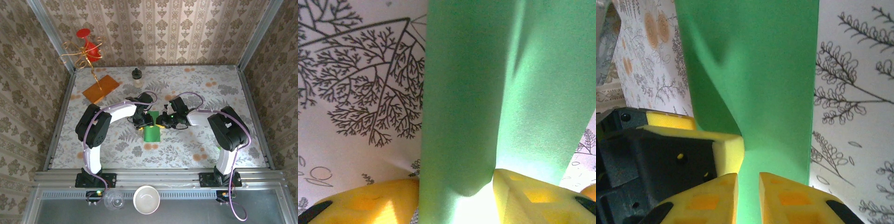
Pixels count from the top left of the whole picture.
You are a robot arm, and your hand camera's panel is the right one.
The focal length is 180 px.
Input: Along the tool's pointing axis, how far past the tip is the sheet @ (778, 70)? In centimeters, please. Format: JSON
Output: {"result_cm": 2.4}
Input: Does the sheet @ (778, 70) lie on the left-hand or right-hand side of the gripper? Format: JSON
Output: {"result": "right"}
